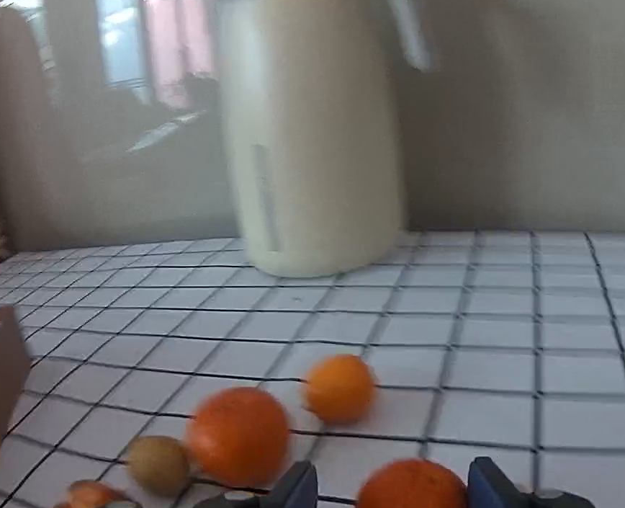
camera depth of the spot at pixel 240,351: 31.9 cm
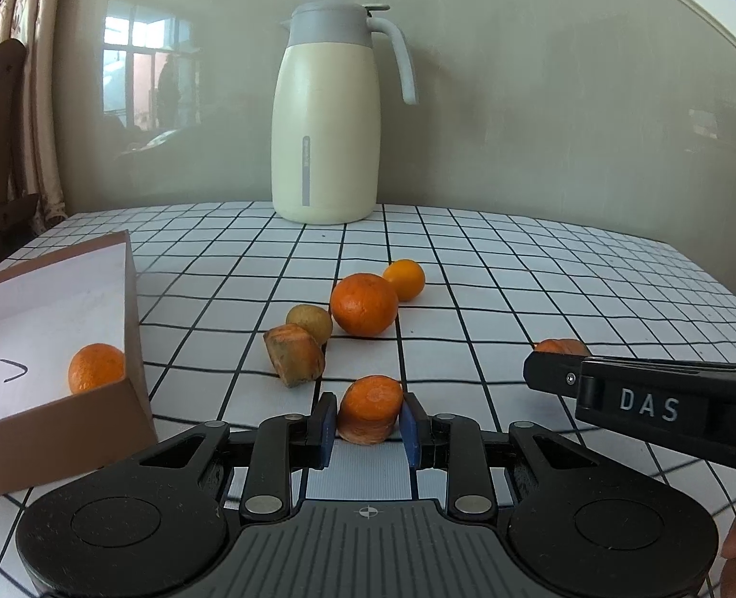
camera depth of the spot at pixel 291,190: 38.9 cm
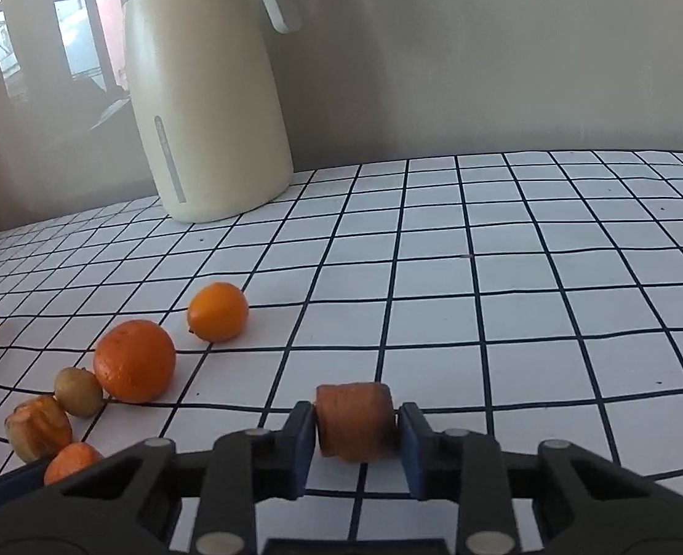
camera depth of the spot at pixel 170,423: 19.5 cm
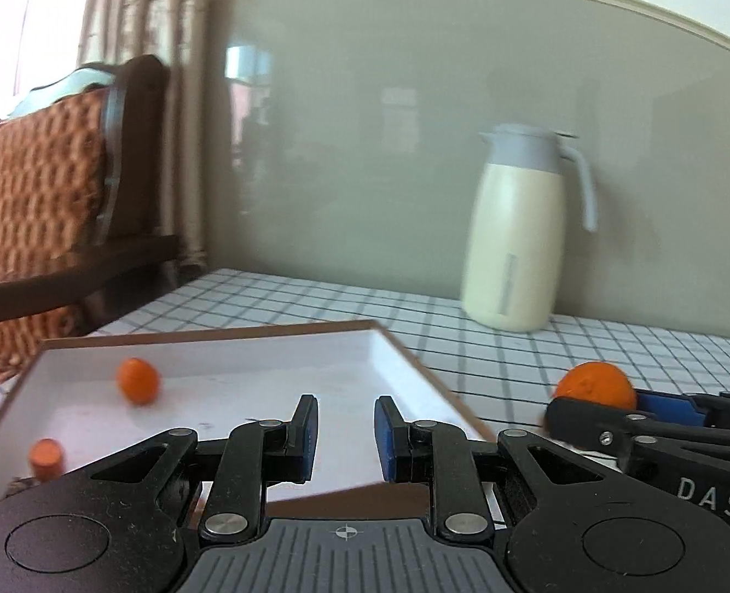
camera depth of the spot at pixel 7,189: 58.9 cm
